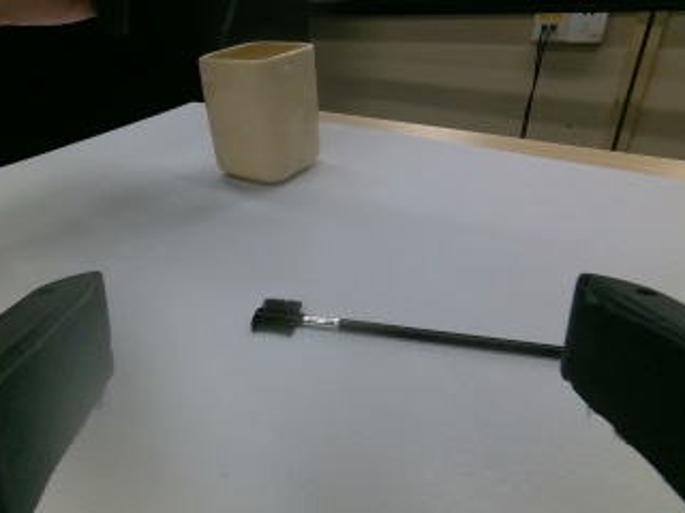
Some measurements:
Relative to the camera, the brow brush sits at a depth of 26.6 cm.
Relative to the camera, the cup sits at a depth of 37.5 cm.
In reality, the cup is 10.0 cm wide.
